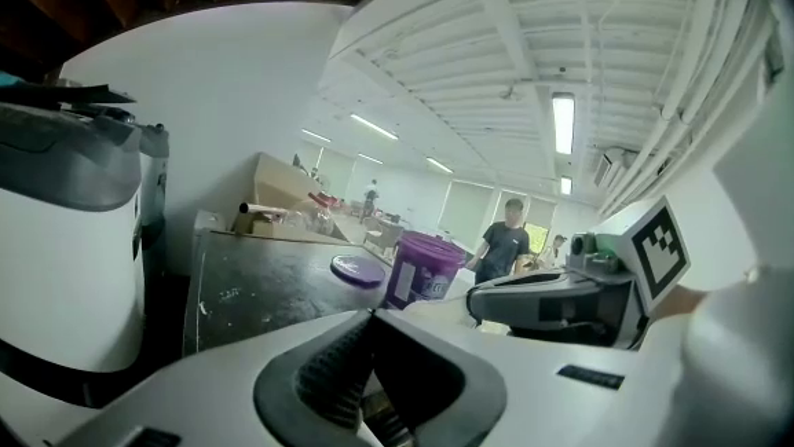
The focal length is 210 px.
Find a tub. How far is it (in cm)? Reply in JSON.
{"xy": [423, 266], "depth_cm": 41.6}
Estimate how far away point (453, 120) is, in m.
3.240
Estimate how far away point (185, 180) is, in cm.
108.1
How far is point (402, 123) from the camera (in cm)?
398.1
